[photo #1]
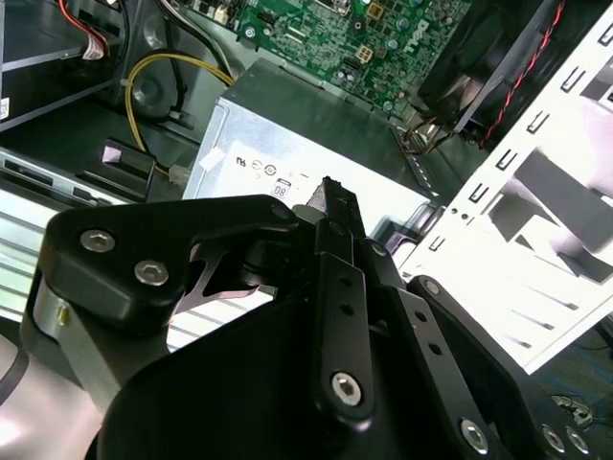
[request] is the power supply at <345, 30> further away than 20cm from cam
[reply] yes
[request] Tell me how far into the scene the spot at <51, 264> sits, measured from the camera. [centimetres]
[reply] 7.0cm
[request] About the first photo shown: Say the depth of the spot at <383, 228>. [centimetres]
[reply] 23.4cm
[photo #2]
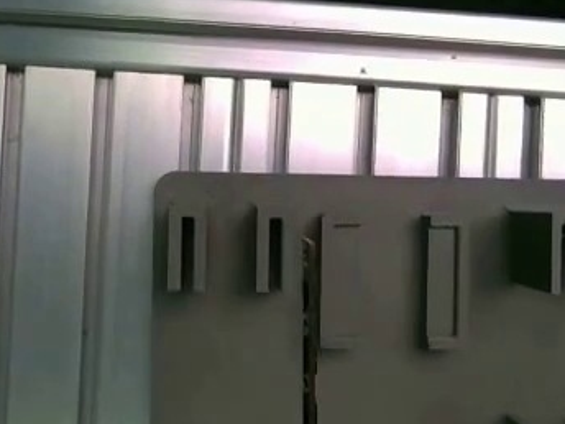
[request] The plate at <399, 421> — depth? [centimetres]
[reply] 29.5cm
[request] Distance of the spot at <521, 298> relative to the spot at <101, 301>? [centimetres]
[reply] 19.0cm
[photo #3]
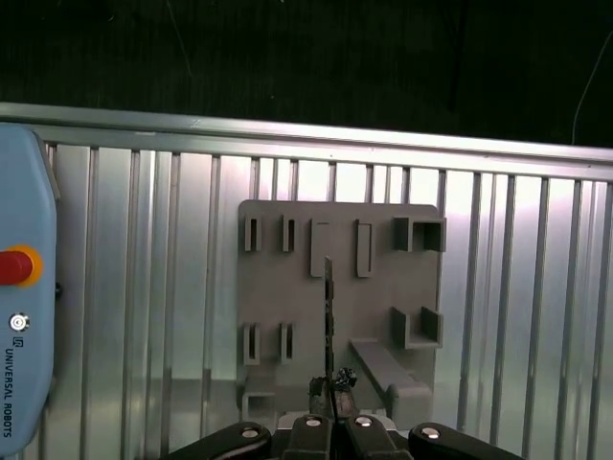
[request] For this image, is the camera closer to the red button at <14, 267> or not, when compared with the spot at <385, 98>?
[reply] yes
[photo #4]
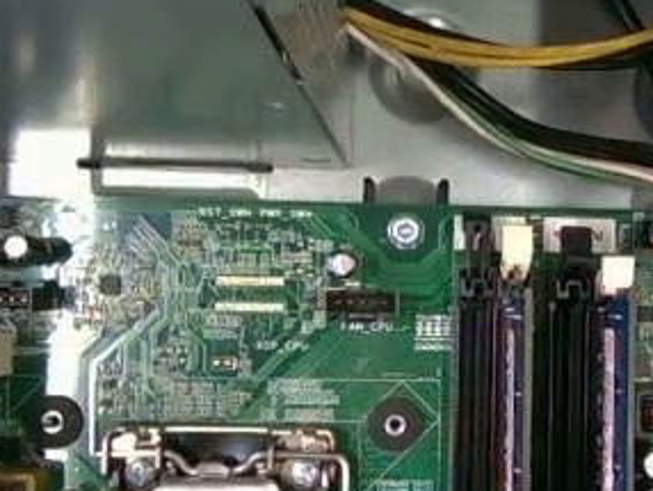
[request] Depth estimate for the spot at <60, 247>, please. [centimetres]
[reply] 21.2cm
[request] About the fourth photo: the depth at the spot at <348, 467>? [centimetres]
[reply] 20.0cm
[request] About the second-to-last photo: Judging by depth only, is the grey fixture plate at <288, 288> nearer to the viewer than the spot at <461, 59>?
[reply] yes
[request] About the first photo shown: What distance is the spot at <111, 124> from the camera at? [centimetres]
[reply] 31.4cm
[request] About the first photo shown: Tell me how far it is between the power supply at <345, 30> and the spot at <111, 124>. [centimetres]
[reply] 20.7cm
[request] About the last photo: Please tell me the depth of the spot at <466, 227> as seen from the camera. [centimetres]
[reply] 20.0cm
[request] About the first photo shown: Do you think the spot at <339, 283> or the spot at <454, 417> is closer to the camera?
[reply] the spot at <454, 417>
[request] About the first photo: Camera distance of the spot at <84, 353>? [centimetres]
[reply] 6.9cm
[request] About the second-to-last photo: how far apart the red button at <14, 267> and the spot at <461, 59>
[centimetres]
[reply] 122.9cm
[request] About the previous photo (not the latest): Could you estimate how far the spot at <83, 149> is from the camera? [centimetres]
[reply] 36.6cm
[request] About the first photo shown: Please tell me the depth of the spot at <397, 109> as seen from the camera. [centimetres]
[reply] 33.4cm
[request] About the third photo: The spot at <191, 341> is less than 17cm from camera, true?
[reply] no
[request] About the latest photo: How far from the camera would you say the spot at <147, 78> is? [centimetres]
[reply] 12.8cm
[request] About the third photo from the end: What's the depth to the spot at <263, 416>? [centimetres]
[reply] 29.0cm
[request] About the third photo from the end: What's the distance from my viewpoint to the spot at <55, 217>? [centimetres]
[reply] 28.5cm
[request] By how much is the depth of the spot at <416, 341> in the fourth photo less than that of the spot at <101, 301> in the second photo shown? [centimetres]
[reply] 8.3cm
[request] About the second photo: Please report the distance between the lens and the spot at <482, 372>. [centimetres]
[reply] 29.8cm
